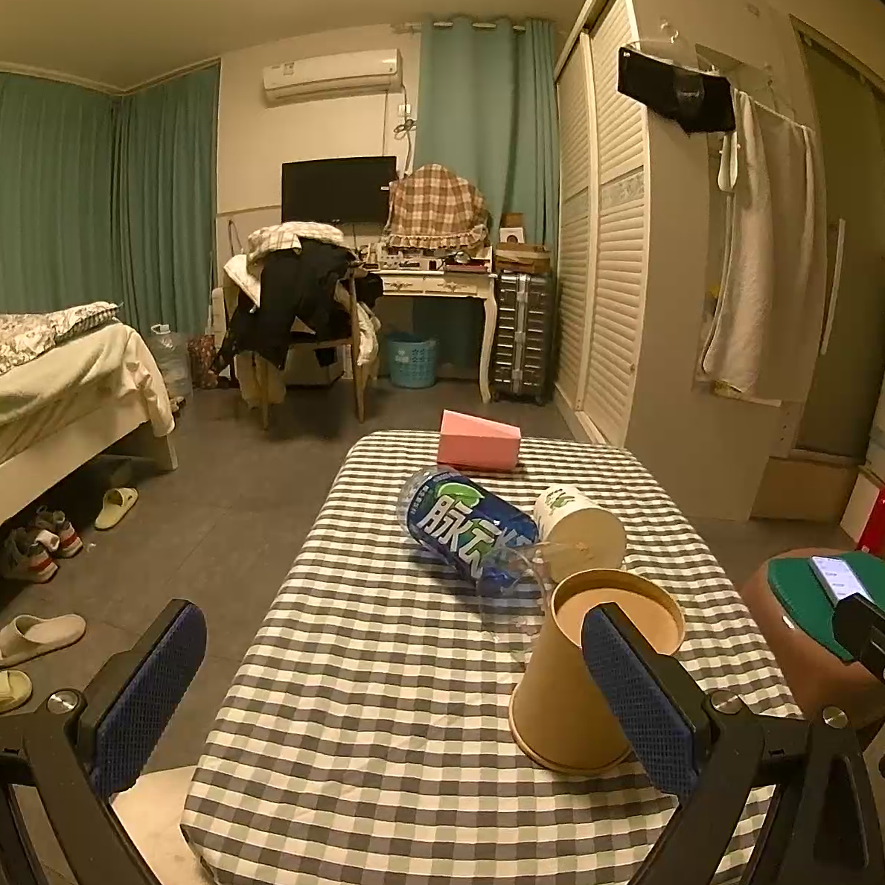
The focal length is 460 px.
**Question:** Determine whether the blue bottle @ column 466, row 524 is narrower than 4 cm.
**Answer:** No

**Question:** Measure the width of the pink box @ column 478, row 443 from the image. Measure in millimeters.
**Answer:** 58 mm

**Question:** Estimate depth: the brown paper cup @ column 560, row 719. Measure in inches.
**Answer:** 7.5 in

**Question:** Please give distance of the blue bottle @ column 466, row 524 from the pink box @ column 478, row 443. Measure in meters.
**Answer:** 0.207 m

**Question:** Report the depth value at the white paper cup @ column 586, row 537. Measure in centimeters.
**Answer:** 32.5 cm

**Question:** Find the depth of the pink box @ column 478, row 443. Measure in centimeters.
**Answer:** 51.9 cm

